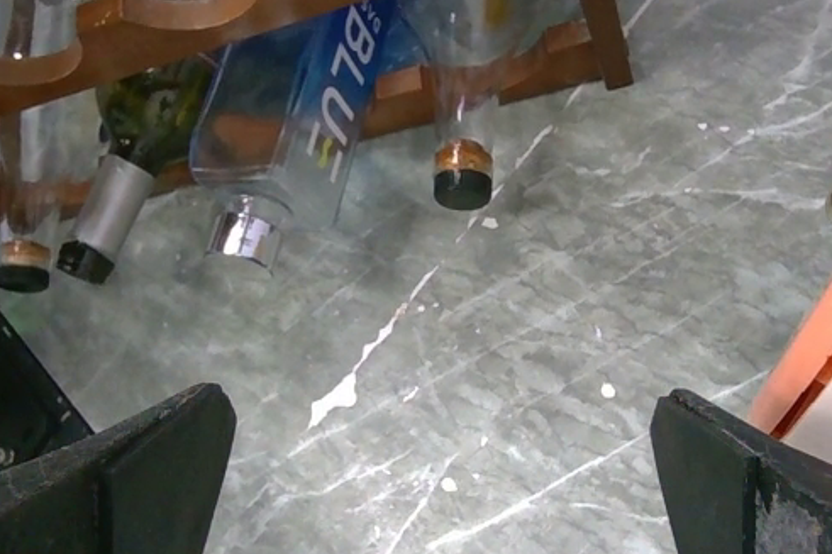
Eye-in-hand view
[request] Is the green bottle less than 50 centimeters away from the gripper tips or not?
[A] No [B] Yes
[reply] B
